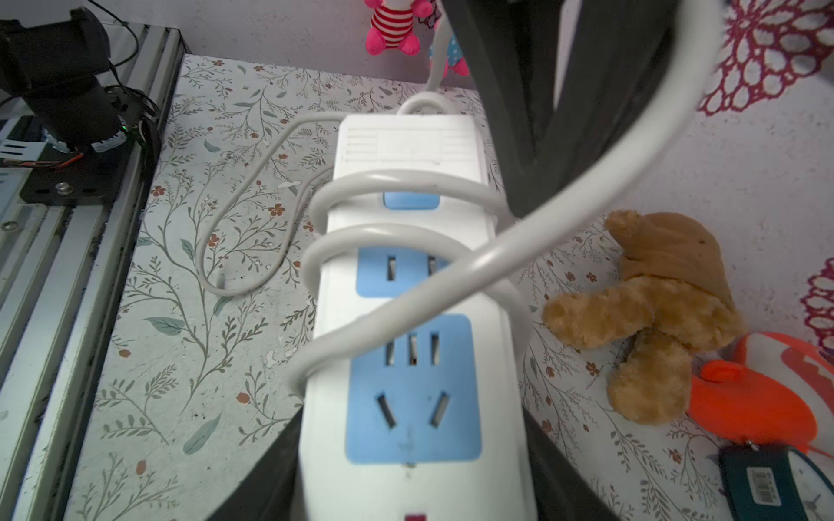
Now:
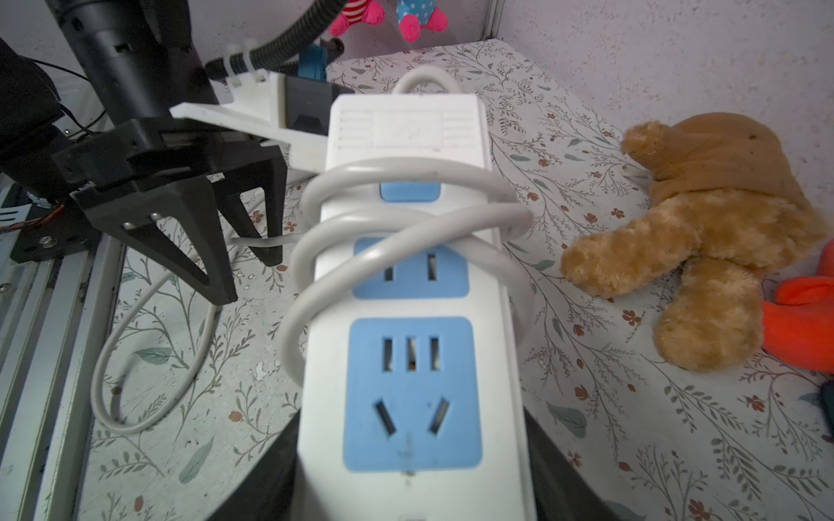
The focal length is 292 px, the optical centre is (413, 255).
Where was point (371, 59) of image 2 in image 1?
[398, 83]
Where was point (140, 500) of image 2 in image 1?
[143, 464]
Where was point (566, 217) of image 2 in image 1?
[550, 271]
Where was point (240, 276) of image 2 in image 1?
[258, 264]
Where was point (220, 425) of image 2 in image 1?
[228, 404]
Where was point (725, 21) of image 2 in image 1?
[694, 143]
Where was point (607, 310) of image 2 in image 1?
[575, 359]
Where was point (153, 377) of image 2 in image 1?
[164, 346]
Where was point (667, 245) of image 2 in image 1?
[630, 315]
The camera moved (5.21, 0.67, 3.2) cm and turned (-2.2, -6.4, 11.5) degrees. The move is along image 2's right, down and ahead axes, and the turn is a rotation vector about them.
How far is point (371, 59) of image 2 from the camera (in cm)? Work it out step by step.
Match in image 1: (398, 83)
Lens distortion: small, but non-square pixels can throw off triangulation
Depth by eye ~ 60.3 cm
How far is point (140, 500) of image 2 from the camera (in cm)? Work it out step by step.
Match in image 1: (143, 464)
Lens distortion: small, but non-square pixels can throw off triangulation
Depth by eye ~ 20.7 cm
